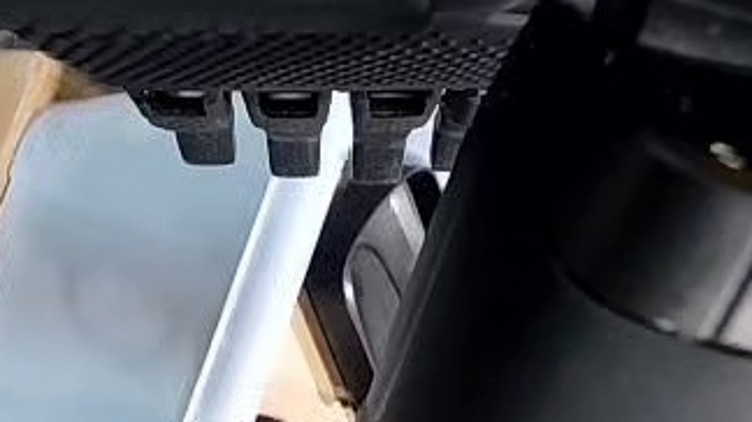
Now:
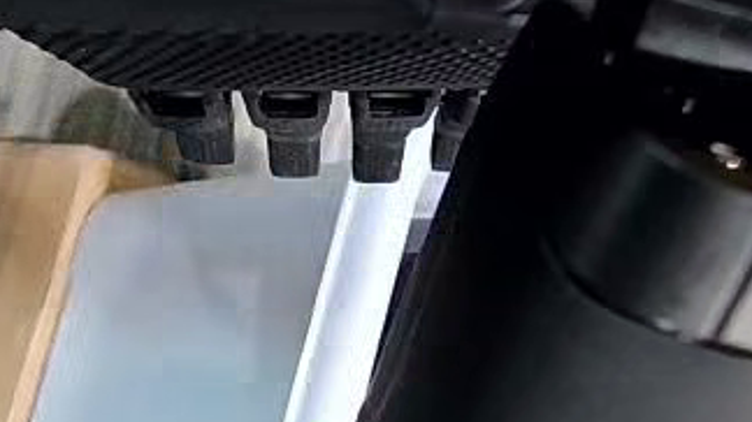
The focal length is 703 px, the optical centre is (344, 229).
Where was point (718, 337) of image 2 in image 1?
on the gripper
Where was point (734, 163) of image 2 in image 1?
on the gripper
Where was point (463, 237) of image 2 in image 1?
on the gripper
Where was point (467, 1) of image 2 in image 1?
on the gripper
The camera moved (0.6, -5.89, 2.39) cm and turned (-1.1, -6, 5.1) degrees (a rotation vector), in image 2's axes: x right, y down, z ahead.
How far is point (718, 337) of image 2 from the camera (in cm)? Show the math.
In image 1: it moves with the camera, so can't triangulate
Estimated depth ≈ 5.9 cm
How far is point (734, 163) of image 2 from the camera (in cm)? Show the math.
In image 1: it moves with the camera, so can't triangulate
Estimated depth ≈ 5.5 cm
